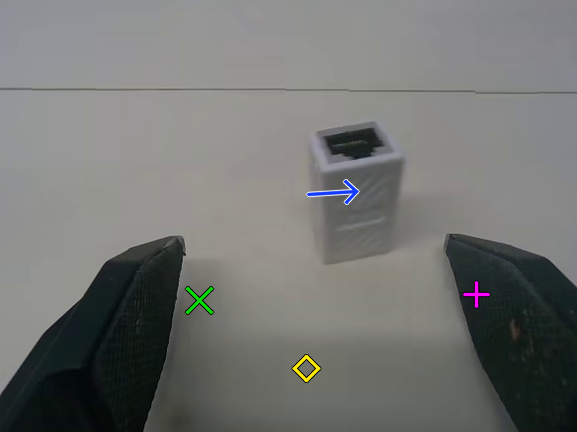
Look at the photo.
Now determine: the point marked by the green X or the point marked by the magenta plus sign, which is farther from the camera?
the point marked by the green X

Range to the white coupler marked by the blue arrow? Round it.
10 centimeters

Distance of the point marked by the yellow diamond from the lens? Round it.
9 centimeters

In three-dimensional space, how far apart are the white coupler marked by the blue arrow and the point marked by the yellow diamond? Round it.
4 centimeters

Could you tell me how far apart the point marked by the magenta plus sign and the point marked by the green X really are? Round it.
7 centimeters

